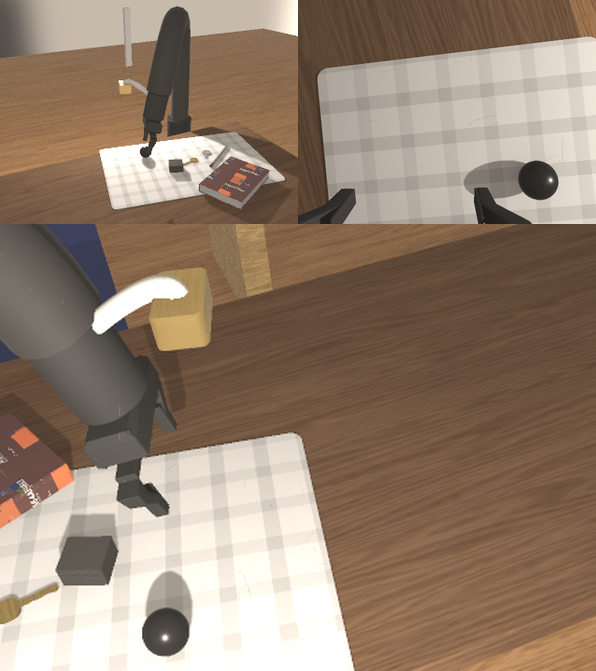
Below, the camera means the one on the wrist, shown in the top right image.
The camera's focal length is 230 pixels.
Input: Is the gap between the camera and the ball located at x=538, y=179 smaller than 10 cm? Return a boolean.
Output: false
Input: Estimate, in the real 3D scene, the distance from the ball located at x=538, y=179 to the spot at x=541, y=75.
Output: 10.4 cm
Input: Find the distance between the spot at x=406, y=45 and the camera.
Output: 24.9 cm
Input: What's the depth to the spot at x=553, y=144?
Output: 23.1 cm
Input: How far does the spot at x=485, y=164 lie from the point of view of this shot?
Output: 23.6 cm
